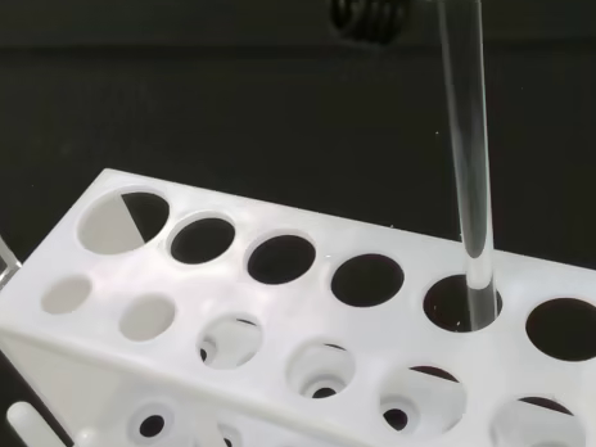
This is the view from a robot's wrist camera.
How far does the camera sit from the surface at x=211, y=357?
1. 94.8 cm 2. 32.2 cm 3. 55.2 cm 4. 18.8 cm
2.
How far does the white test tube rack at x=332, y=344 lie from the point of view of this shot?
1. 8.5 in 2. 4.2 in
1.
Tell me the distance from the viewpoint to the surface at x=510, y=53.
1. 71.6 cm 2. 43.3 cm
2.
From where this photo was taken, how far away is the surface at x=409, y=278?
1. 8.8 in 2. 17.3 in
1.
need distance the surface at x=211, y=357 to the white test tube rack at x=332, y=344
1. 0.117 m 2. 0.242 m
1.
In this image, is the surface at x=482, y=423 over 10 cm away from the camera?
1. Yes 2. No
1.
